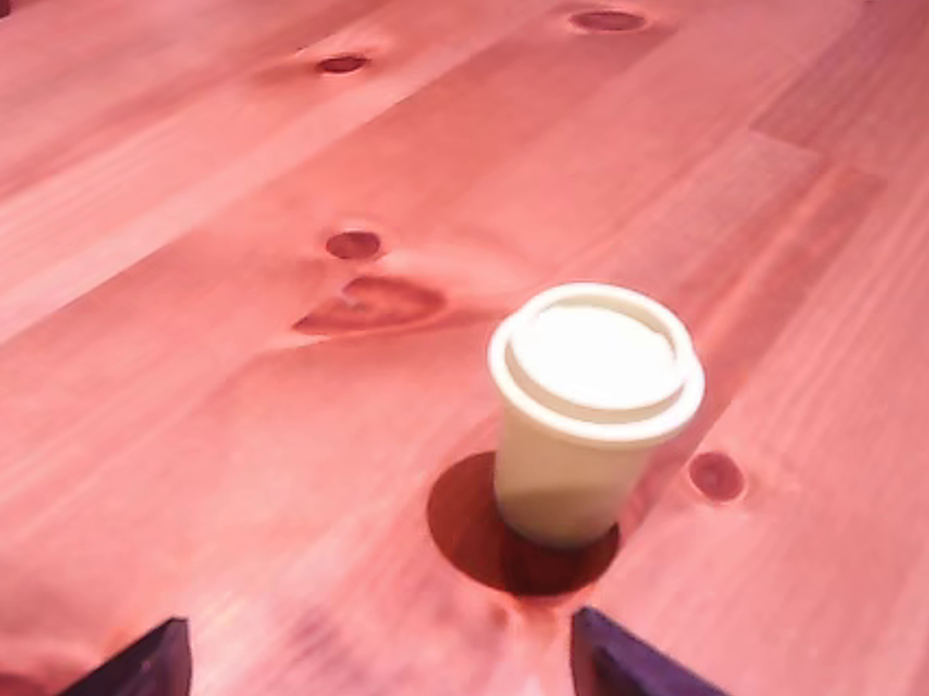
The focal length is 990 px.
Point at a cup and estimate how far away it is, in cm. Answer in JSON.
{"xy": [595, 364], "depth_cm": 16.8}
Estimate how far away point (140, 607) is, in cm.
17.8
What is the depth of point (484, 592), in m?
0.18
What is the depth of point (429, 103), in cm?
32.1
